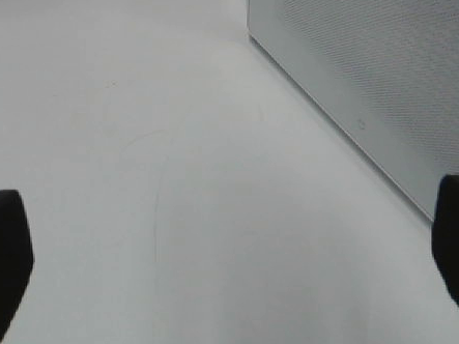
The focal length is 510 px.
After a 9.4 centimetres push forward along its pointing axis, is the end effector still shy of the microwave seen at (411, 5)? Yes
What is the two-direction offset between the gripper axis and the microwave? Right 11.7 centimetres, up 2.1 centimetres
